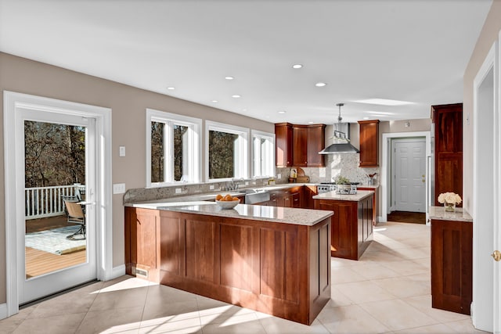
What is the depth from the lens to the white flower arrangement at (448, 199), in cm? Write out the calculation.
Edges: (437, 197), (461, 199)
Real span parallel to the image plane ≈ 24.2 cm
Span in pixels = √((461 − 437)² + (199 − 197)²) = 24 px
Focal length ≈ 310 px
Depth = focal length × real span / span in pixels = 310 × 24.2 / 24 = 312.6 cm
